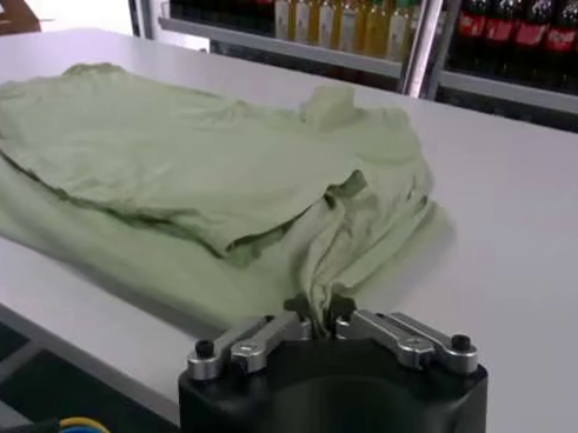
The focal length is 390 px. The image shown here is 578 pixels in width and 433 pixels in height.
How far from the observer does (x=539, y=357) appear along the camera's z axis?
24.5 cm

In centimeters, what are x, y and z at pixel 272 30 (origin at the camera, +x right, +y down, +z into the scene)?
(-5.0, -58.6, 123.4)

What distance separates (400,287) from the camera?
0.29 m

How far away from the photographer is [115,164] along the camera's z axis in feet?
1.27

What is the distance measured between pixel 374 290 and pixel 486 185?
222 millimetres

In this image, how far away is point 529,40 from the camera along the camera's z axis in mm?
933

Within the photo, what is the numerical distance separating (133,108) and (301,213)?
31.5 cm

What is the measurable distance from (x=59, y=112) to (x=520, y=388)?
550mm

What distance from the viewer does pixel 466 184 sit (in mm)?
418

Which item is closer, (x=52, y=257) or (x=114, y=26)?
(x=52, y=257)

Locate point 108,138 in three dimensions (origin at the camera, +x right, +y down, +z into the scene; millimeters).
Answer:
(-195, -85, 435)

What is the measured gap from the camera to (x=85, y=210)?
1.087ft

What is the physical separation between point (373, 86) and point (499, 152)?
0.92m

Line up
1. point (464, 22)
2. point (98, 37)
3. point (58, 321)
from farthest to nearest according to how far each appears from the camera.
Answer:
point (464, 22) > point (98, 37) > point (58, 321)

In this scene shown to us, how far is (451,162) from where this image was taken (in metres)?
0.46

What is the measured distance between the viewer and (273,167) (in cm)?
39.6

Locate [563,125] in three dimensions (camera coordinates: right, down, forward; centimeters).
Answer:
(83.5, -27.7, 113.7)

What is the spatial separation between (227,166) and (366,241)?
0.541 ft

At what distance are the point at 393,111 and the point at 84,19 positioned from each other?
2.50 metres

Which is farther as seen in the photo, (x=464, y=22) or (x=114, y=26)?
(x=114, y=26)

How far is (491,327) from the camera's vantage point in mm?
263

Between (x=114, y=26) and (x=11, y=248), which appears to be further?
(x=114, y=26)

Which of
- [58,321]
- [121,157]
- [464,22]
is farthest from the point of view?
[464,22]
